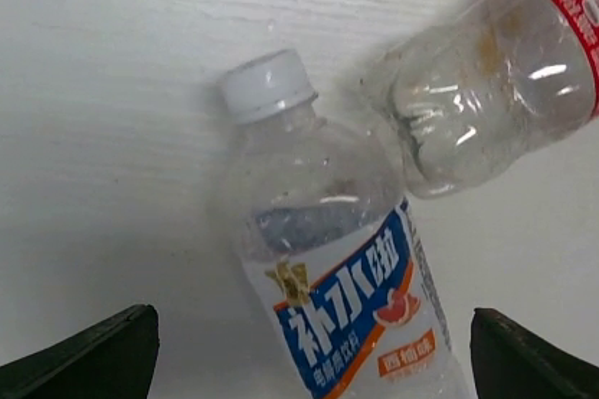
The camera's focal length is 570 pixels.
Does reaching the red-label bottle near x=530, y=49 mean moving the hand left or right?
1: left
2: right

2: right

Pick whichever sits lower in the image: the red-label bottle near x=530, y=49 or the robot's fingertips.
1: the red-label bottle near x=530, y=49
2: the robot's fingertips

2: the robot's fingertips

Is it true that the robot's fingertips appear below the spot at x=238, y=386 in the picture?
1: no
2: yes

1: no

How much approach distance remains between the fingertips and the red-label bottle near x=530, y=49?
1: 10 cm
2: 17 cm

1: 10 cm

